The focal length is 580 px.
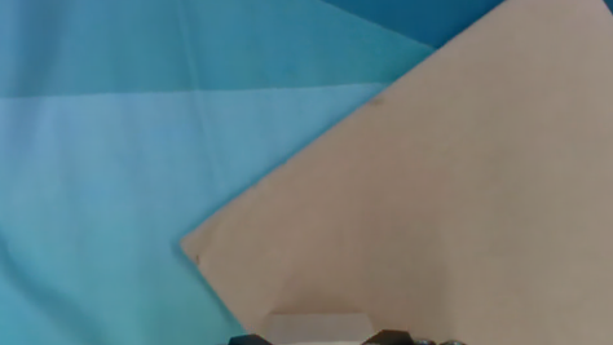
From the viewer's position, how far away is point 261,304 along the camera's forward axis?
1.138 feet

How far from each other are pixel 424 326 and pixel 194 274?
0.464ft

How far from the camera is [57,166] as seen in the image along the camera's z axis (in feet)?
1.153

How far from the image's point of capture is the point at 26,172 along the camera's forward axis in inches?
13.83

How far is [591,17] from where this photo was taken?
0.349 metres

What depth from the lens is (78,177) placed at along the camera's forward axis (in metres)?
0.351

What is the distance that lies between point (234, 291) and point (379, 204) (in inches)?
3.97

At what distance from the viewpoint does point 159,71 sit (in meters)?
0.352

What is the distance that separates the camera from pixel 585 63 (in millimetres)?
348

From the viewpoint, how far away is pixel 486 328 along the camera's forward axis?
0.344 m

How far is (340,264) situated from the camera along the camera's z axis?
0.346 m

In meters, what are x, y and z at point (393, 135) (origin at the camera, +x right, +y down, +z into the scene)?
(0.052, -0.022, 0.347)

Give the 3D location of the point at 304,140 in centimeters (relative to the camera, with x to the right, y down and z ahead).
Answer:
(-0.1, -1.9, 35.2)

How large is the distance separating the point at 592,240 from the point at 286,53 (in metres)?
0.215

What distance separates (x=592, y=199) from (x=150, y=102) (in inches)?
10.64

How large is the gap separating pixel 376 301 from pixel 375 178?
73 mm

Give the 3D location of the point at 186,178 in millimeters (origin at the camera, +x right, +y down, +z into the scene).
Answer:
(-72, 4, 352)

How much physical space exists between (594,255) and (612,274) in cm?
1.6
